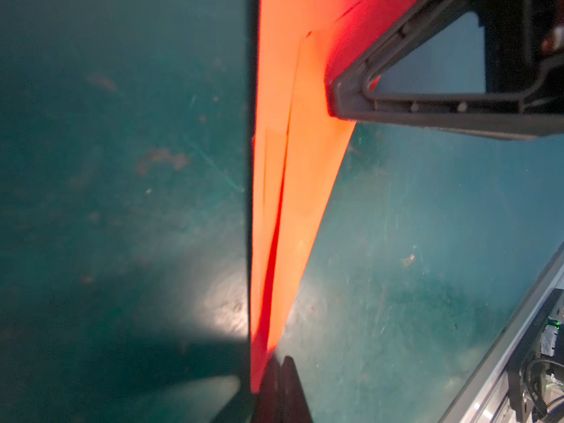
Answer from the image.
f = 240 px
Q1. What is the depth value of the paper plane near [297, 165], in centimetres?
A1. Approx. 10.0 centimetres

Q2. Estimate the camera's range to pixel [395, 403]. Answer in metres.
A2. Approx. 0.141 metres

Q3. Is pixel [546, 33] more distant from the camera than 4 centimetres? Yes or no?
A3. Yes

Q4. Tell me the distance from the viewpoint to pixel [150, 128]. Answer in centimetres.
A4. Approx. 7.4 centimetres

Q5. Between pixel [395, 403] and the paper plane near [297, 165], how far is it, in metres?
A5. Approx. 0.147 metres

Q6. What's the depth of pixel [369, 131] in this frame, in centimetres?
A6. Approx. 12.5 centimetres

